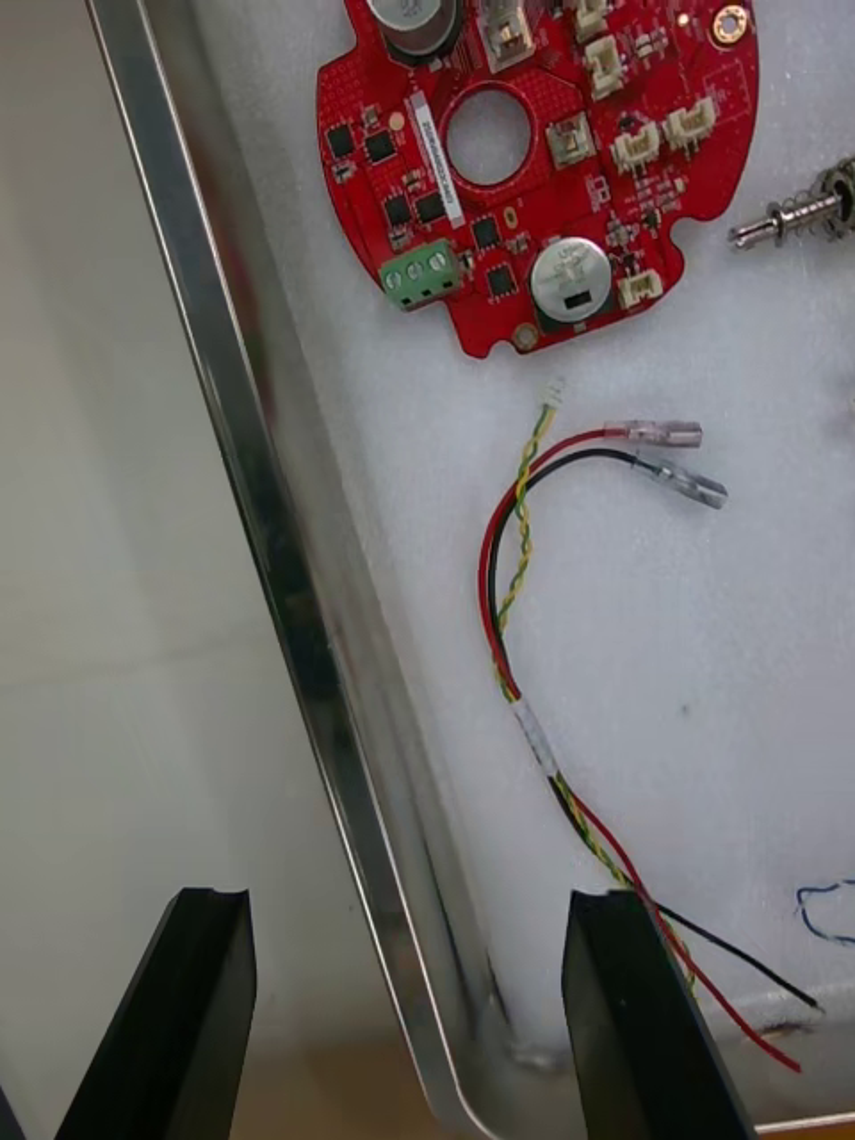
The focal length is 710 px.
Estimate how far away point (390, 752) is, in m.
0.179
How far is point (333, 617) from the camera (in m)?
0.162
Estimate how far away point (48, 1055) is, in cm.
23.2
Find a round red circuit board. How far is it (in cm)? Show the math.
Location: (535, 159)
Edge pixels: (325, 179), (740, 179)
Size in pixels = 740 - 325 = 415 px
True size ≈ 8.8 cm
Distance = focal length · true size / size in pixels = 710 · 8.8 / 415 = 15.1 cm
